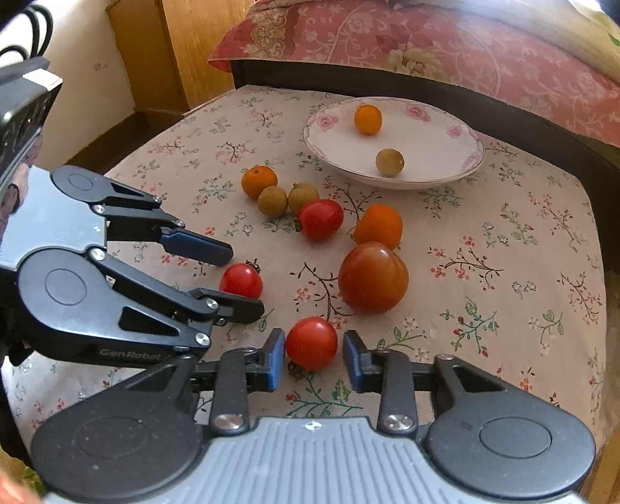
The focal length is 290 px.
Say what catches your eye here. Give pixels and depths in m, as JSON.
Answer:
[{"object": "wooden cabinet", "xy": [174, 50], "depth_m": 0.579}]

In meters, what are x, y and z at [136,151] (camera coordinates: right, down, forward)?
(-0.260, -0.174, 0.345)

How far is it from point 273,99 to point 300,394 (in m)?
0.421

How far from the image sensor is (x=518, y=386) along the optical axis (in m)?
0.136

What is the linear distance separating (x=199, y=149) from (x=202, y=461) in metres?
0.359

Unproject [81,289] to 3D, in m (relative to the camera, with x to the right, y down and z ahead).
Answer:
(-0.088, 0.008, 0.084)

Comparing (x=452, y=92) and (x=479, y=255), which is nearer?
(x=479, y=255)

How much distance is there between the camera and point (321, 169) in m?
0.277

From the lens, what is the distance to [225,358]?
91mm

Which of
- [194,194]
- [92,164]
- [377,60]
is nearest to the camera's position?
[194,194]

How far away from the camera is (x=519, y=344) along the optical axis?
152mm

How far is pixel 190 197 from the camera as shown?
0.876 ft

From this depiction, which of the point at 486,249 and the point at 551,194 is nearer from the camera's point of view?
the point at 486,249

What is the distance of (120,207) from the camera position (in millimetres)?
138

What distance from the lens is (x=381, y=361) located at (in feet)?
0.328

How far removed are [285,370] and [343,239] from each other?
0.353 ft

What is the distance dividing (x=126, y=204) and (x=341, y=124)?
245 millimetres

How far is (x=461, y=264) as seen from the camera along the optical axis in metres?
0.194
